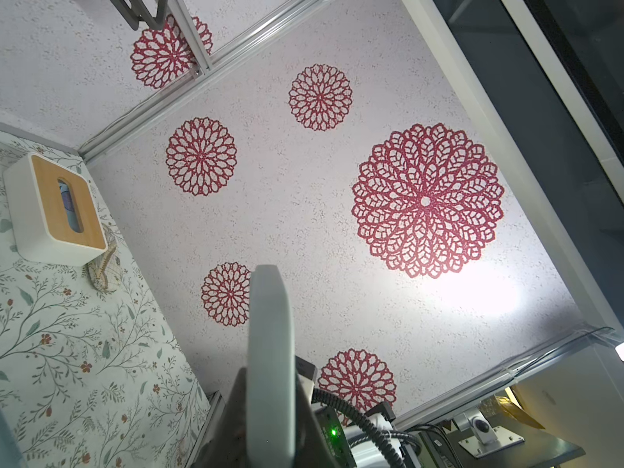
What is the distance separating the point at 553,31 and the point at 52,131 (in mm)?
2266

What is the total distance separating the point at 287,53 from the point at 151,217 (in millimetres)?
576

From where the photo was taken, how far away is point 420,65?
748mm

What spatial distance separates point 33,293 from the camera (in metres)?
0.34

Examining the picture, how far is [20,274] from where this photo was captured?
0.33 meters

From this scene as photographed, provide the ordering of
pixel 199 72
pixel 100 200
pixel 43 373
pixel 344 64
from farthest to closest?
pixel 344 64 > pixel 199 72 > pixel 100 200 > pixel 43 373

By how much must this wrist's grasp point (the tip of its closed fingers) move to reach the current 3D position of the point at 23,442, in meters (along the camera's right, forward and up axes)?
(-0.323, 0.164, -0.184)

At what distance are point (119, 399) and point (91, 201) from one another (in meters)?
0.36

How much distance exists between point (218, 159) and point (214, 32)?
0.29 meters

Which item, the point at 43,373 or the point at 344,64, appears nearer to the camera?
the point at 43,373

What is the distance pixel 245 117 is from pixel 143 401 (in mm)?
671

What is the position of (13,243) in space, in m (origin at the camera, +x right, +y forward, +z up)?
(-0.474, 0.340, -0.014)

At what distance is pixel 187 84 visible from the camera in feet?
2.20

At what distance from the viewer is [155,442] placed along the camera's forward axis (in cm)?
43.8

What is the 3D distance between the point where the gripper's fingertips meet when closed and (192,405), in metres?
0.65

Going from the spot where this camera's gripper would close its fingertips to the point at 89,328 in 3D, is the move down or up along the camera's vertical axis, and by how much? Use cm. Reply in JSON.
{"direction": "down", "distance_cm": 10.9}

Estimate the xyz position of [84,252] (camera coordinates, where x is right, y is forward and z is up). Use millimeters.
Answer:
(-419, 419, -32)

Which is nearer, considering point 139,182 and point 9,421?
point 9,421

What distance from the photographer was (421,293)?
0.77 metres

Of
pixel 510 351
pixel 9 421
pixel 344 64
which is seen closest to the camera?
pixel 9 421

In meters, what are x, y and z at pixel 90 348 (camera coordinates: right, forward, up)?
(-0.380, 0.393, -0.186)

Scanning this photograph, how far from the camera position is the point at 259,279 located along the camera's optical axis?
0.251 feet

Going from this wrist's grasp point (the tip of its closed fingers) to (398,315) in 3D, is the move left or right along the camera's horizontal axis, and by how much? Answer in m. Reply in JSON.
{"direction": "right", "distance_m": 0.242}

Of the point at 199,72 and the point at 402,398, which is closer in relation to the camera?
the point at 199,72

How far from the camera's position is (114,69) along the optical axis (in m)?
0.52

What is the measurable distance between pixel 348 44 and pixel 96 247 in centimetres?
76.5

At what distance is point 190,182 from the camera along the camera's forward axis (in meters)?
0.70
